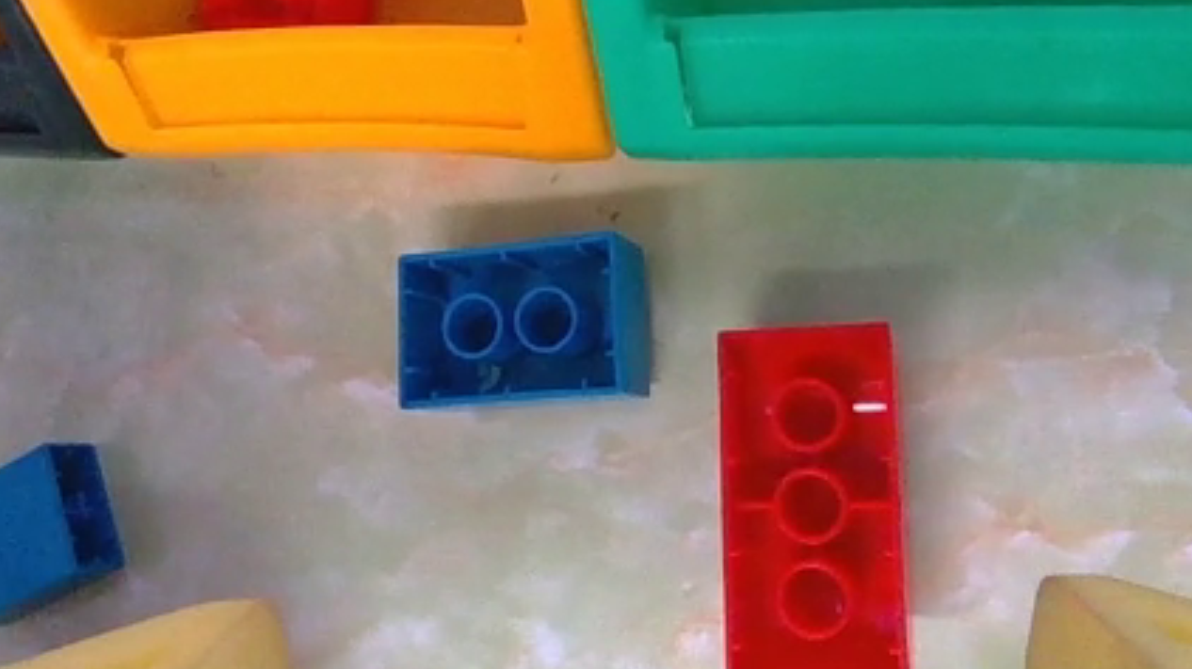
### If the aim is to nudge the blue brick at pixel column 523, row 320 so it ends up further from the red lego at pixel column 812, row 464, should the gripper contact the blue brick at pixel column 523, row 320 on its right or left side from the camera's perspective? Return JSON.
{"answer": "right"}

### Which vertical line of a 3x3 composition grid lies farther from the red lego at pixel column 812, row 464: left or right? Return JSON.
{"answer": "left"}

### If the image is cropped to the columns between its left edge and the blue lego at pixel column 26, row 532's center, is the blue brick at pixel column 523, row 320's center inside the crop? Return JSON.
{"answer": "no"}

